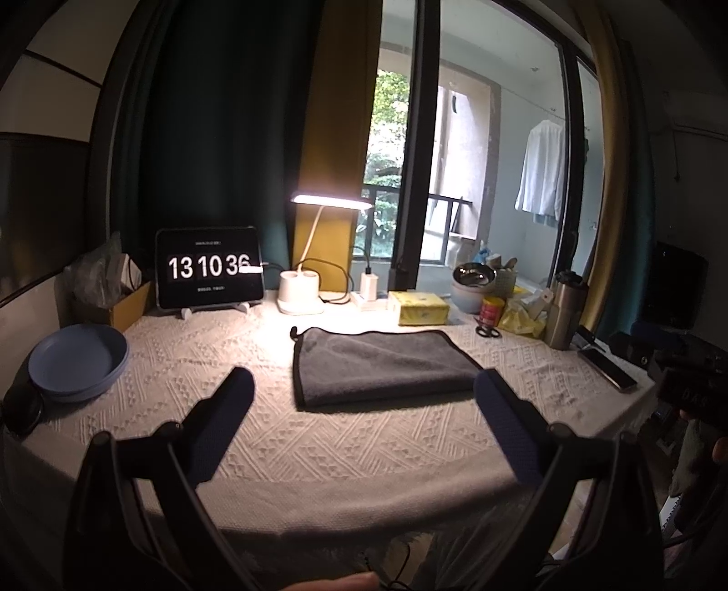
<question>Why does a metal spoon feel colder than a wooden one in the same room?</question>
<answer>Metal conducts heat away from your hand faster than wood does, so it feels colder even at the same temperature.</answer>
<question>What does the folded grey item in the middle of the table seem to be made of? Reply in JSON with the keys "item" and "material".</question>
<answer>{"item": "folded grey towel", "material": "soft fabric"}</answer>
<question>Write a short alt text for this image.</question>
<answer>A robot gripper faces a lamplit table beside a window and dark curtains.</answer>
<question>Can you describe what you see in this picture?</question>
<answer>A table with a pale patterned cloth stands by a window, holding a folded grey towel, a lit desk lamp, a tablet showing the time, blue dishes and various small household items, with two dark gripper jaws in the foreground.</answer>
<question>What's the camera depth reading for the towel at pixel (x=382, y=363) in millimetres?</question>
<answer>Roughly 420 millimetres.</answer>
